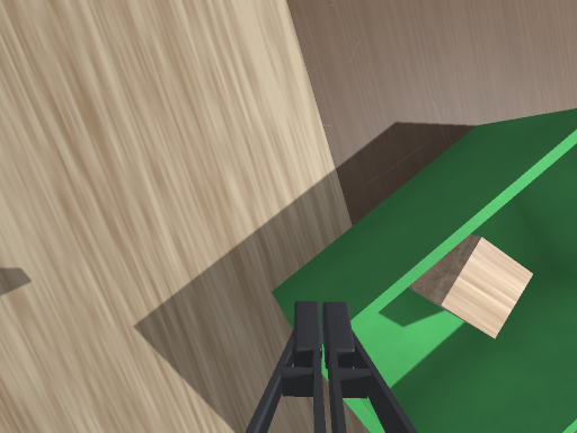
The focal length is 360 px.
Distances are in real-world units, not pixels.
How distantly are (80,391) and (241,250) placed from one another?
12.8 centimetres

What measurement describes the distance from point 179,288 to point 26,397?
0.350ft

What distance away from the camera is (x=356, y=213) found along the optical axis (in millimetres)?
243

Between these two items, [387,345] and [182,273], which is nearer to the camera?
[182,273]

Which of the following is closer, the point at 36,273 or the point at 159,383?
the point at 36,273

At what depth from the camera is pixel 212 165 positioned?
0.714ft

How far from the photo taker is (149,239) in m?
0.214

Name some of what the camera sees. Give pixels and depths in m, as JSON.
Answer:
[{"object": "bin", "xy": [436, 344], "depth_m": 0.267}, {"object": "cube", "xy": [475, 284], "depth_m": 0.211}]

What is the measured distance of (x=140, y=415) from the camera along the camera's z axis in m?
0.226

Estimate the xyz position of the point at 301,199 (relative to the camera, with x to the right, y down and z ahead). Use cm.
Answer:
(0.8, -1.1, 23.3)

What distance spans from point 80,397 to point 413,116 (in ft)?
0.911

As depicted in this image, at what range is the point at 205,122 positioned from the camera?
21.4cm

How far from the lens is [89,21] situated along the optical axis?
0.635ft

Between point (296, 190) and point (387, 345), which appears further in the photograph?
point (387, 345)

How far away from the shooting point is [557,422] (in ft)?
0.649

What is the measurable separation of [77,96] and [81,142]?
0.082 feet

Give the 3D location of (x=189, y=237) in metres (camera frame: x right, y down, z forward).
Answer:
(-0.061, 0.013, 0.220)

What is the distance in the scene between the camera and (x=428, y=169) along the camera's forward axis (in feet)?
0.796
